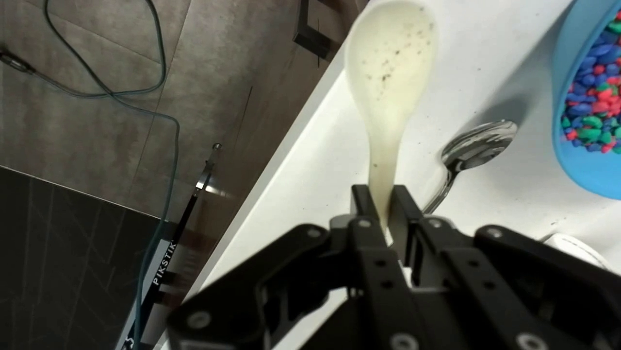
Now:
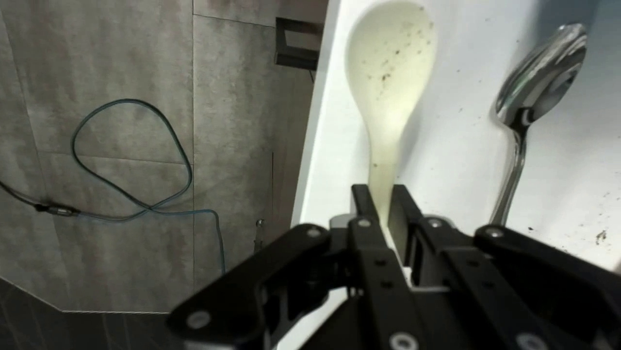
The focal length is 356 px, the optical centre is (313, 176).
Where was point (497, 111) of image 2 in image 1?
[441, 155]
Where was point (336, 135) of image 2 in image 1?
[323, 130]
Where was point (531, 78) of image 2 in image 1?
[468, 144]
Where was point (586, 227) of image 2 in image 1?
hidden
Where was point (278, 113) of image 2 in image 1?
[269, 50]
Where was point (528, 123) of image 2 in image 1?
[459, 170]
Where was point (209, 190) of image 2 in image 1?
[177, 98]
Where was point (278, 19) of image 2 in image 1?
out of view
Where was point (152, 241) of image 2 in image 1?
[104, 126]
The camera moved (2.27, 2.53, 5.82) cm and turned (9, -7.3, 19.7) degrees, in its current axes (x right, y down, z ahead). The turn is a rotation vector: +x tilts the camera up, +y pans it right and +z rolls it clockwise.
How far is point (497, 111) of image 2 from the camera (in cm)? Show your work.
Match in image 1: (441, 155)
Lens distortion: small
With the camera's turn undone = (441, 155) rotated by (-9, 7.3, -19.7) degrees = (487, 158)
Shift in y = 158 - 111 = 47 px
Pixels from centre = 158 - 176 = -18 px
Depth = (focal length × move down - pixels from centre × move ahead) / shift = (356 × 2.53 - (-18) × 5.82) / 47 = (900.68 - (-104.76)) / 47 = 1005.44 / 47 = 21.4 cm
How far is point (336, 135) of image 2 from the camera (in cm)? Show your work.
Match in image 1: (323, 130)
Lens distortion: small
With the camera's turn undone = (323, 130) rotated by (-9, 7.3, -19.7) degrees = (361, 177)
Shift in y = 177 - 135 = 42 px
Pixels from centre = 177 - 176 = 1 px
Depth = (focal length × move down - pixels from centre × move ahead) / shift = (356 × 2.53 - 1 × 5.82) / 42 = (900.68 - 5.82) / 42 = 894.86 / 42 = 21.3 cm
